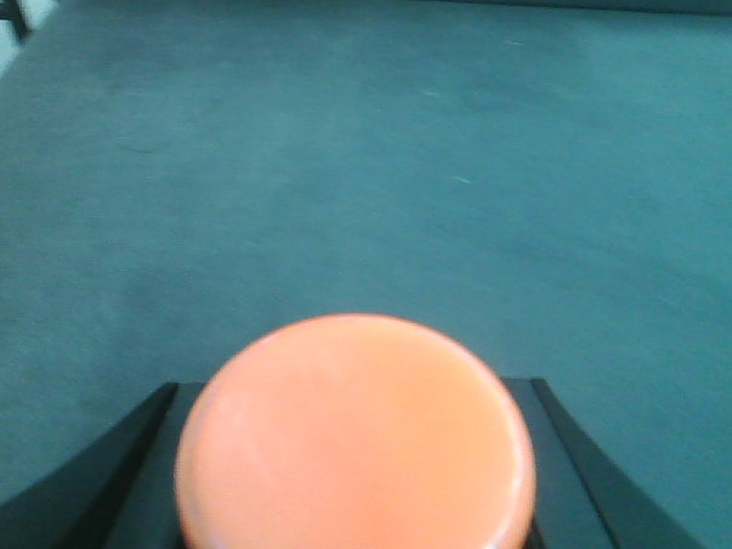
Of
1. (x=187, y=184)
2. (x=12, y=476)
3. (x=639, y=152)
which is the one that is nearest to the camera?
(x=12, y=476)

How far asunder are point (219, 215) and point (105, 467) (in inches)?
14.79

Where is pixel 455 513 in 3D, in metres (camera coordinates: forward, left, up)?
(0.078, -0.011, -0.030)

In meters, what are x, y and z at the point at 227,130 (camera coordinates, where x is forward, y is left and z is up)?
(0.515, 0.120, 0.125)

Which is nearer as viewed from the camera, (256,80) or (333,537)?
(333,537)

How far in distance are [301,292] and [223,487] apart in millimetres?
328

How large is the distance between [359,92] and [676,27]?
0.36 metres

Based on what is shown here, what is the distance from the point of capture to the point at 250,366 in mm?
97

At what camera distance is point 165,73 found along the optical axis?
0.57m

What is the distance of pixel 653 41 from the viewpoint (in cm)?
63.0

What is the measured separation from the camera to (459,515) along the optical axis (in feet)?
0.25

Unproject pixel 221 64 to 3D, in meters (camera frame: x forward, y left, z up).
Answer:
(0.577, 0.140, 0.204)

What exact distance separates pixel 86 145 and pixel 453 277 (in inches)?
12.80

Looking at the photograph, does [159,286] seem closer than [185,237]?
Yes

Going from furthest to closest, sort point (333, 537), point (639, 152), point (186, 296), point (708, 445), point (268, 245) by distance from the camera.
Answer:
point (639, 152), point (268, 245), point (186, 296), point (708, 445), point (333, 537)

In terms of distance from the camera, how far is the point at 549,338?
1.285 ft

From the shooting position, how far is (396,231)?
44.6 centimetres

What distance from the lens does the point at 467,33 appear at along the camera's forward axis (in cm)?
62.7

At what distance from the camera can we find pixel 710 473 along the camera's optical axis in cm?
34.1

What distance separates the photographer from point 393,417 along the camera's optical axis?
9.0cm

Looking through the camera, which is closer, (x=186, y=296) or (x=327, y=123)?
(x=186, y=296)

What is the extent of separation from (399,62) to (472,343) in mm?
325
